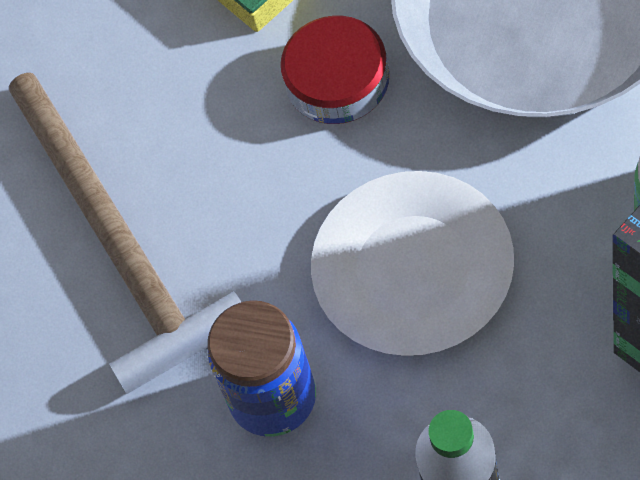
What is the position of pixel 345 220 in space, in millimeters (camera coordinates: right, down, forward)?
(20, -15, 1685)

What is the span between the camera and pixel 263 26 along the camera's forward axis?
1.782 meters

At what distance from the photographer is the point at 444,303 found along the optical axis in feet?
5.421

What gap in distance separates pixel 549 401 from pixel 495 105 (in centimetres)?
24.7

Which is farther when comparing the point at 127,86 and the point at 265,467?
the point at 127,86

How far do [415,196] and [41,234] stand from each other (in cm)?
30.0

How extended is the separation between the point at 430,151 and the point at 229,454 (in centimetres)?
29.3

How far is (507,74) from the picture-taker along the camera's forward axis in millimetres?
1732

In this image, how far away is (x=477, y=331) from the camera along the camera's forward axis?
1628 millimetres

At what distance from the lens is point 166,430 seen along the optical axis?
1640 mm

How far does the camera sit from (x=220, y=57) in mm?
1778

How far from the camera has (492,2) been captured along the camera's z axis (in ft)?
5.786

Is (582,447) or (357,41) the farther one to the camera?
(357,41)

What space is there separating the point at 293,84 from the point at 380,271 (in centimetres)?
16.9

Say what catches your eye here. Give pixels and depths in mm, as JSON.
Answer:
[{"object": "hammer", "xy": [119, 248], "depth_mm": 1684}, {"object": "bottle", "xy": [456, 449], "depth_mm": 1458}]

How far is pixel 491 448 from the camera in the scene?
4.909 ft

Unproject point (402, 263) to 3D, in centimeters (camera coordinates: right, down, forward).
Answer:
(6.4, 1.8, 167.1)
